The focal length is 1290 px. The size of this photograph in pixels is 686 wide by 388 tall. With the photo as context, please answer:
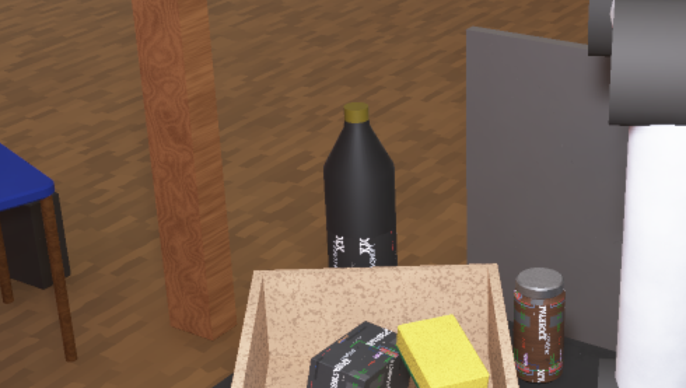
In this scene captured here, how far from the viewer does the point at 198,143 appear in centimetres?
297.5

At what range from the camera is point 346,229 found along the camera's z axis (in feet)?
5.209

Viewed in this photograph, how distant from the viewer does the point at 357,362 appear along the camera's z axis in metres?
1.409

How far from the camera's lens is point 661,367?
4.006ft

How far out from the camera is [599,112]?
1.846 metres

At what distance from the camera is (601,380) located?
1.290 m

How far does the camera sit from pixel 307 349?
1631mm
